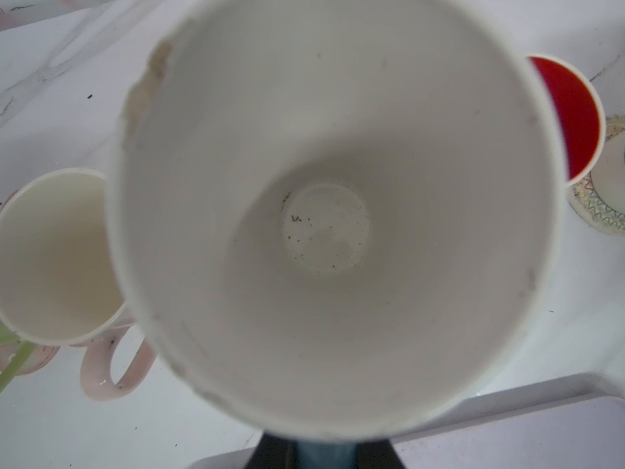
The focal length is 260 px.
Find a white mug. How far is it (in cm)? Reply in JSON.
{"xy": [52, 290], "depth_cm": 14.5}
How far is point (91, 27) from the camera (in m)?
0.273
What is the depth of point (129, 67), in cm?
26.6
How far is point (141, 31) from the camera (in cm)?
27.1
